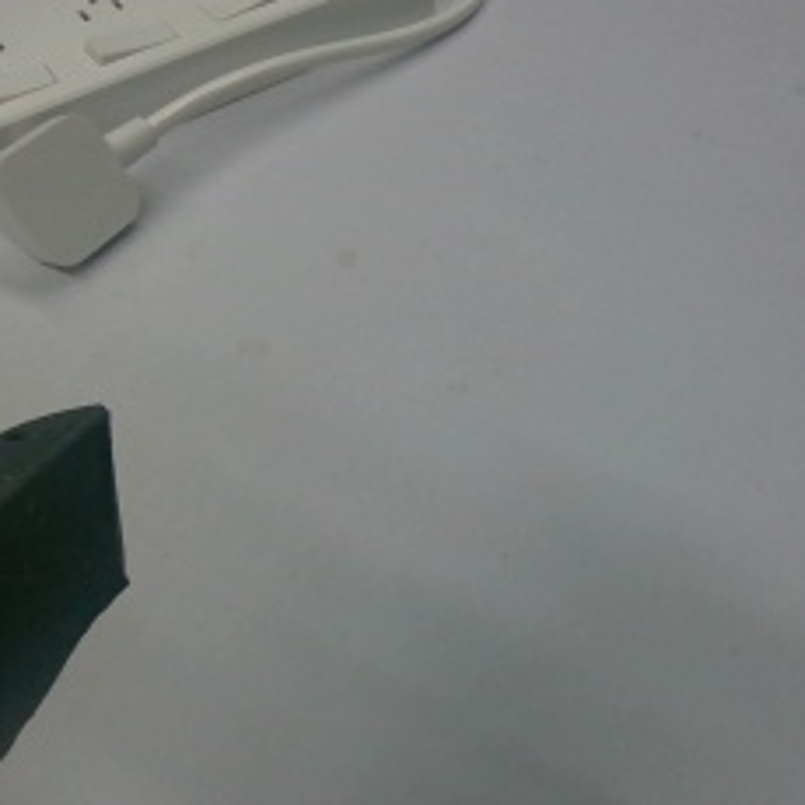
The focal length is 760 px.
Q: Down or up in the picture: which way must the power strip go to end up at the plug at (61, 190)?
A: down
Q: Would the plug be narrow enough for fingers opened to 0.6 inches?
A: no
Q: Tell me which way the power strip should move sideways to be centred in the frame.
A: right
